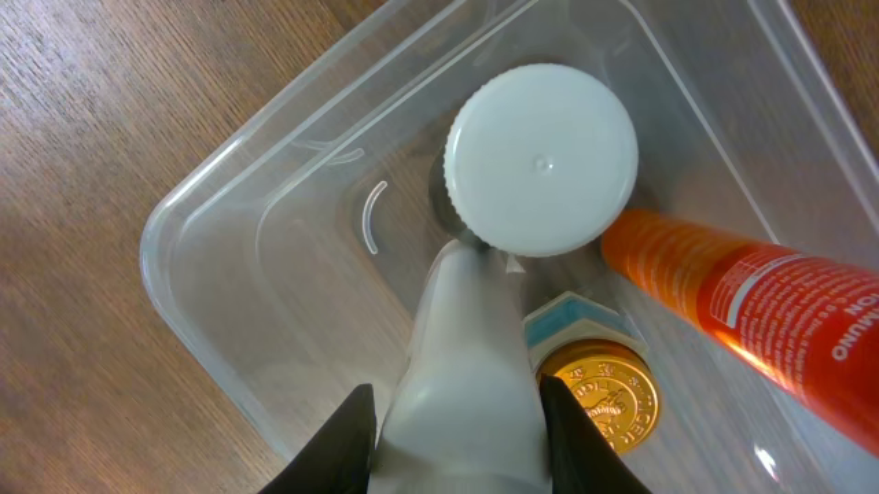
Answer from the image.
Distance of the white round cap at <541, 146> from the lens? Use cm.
6.9 centimeters

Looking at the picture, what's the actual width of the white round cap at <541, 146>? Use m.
0.030 meters

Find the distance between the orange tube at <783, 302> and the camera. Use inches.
3.4 inches

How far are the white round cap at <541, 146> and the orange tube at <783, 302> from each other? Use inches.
2.3 inches

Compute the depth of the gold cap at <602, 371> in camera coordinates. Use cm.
13.7 centimeters

